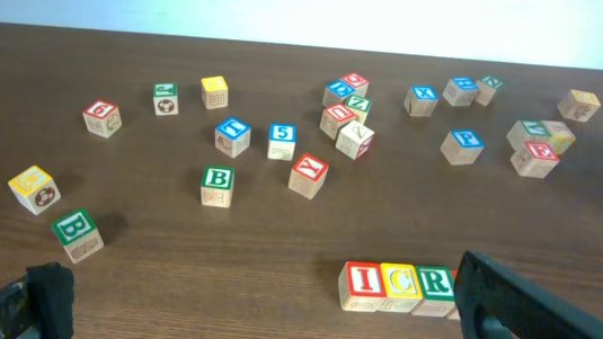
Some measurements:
### Looking at the image, is the wooden cube at (x=76, y=229) situated on the gripper's left or right? Tell me briefly.
Left, no doubt.

### Tell me the gap between the fingertips and the block at (x=33, y=186). Tell me briefly.
It measures 0.330m.

### How far forward until the jaws are level with the wooden cube at (x=76, y=229)? Tell me briefly.
About 0.186m along the axis.

